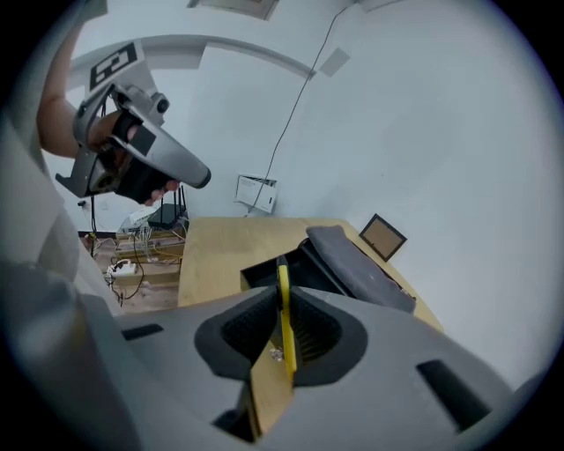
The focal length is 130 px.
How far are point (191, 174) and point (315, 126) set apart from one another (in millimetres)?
922

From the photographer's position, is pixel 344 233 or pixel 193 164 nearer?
pixel 193 164

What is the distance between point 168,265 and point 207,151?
94.6 centimetres

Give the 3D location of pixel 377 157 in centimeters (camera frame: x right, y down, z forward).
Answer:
(37.5, -25.8, 43.0)

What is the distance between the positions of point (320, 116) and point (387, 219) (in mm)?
735

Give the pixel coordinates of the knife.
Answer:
[282,304]

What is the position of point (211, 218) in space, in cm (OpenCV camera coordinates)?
(-19.8, -1.2, 34.2)

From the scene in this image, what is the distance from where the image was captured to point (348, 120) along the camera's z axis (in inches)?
20.77

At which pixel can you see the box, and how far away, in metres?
(265, 269), 0.213 metres

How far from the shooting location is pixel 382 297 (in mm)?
170

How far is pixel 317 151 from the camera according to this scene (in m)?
0.739

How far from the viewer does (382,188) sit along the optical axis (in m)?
0.423

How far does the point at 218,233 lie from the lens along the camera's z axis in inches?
11.96

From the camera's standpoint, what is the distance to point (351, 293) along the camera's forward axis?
183 millimetres

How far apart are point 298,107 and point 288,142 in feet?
0.815

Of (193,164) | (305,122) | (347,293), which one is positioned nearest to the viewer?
(193,164)

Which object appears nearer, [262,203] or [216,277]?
[216,277]

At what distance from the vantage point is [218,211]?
973 mm

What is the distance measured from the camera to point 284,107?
688 millimetres
